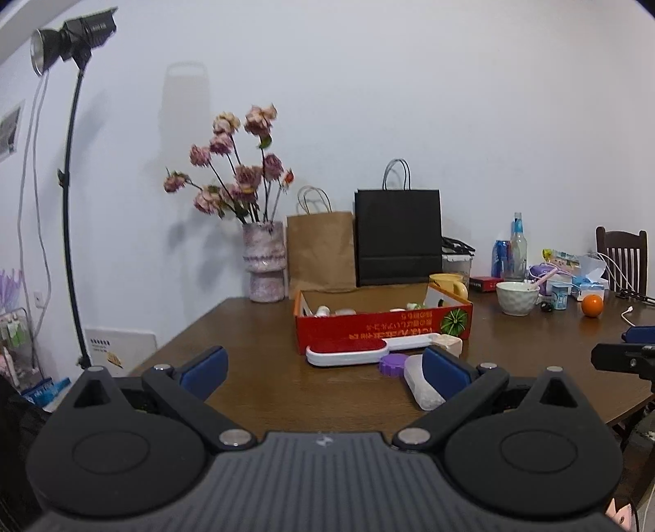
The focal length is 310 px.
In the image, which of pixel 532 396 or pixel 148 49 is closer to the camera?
pixel 532 396

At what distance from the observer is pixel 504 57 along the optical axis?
85.3 cm

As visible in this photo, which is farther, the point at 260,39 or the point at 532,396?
the point at 260,39

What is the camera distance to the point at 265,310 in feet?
2.69

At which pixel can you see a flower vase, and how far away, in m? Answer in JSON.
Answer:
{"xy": [264, 262], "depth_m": 0.884}

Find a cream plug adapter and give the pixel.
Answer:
(450, 343)

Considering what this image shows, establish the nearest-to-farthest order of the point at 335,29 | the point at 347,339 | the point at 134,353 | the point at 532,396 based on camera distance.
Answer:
the point at 532,396 → the point at 347,339 → the point at 335,29 → the point at 134,353

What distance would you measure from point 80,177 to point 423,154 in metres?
1.41

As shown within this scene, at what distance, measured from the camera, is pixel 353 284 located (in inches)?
36.24

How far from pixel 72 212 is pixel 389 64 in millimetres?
1438

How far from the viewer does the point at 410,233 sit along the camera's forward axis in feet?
2.86

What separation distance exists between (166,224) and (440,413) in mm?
1132

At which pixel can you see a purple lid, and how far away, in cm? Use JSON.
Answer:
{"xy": [392, 363], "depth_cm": 43.2}

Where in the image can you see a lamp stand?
[65,204]

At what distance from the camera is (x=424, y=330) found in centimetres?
52.5

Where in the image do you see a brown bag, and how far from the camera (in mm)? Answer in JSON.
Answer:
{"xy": [321, 250], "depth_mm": 934}

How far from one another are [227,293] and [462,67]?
1217 mm

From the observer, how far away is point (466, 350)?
49.0 cm

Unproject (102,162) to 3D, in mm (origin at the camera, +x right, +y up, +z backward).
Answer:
(-929, 460, -960)

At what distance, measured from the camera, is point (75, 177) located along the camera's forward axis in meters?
0.97

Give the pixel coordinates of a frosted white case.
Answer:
[418,387]

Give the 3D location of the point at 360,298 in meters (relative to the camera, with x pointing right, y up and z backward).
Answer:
(0.086, -0.063, -0.744)

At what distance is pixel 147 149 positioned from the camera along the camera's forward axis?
0.95 meters
